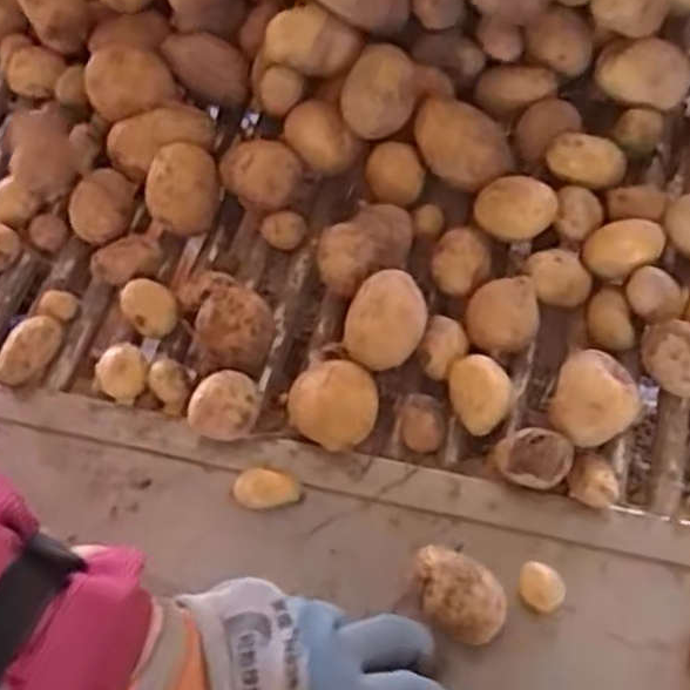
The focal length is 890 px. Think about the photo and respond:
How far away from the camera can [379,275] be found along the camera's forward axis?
53.3cm

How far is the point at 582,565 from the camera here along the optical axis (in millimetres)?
473

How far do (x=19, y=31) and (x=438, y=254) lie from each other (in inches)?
15.36

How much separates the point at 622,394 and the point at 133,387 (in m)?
0.286

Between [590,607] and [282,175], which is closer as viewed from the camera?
[590,607]

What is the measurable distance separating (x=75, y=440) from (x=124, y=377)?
49 mm

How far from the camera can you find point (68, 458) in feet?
1.755

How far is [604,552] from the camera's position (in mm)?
474

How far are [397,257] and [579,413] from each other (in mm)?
150

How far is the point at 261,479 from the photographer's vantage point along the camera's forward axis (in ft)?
1.638

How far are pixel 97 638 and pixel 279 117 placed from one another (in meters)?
0.393

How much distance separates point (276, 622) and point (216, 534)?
11.5 centimetres

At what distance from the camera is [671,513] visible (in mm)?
479

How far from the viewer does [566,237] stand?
555mm

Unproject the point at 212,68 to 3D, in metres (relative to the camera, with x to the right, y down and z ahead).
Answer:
(-0.091, -0.194, 0.631)

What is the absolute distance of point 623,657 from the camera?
0.445 m

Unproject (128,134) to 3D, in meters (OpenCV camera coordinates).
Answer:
(-0.144, -0.142, 0.611)

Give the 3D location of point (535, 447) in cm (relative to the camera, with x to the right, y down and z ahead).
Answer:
(10.4, 5.5, 47.0)

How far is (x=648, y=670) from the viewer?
441 millimetres
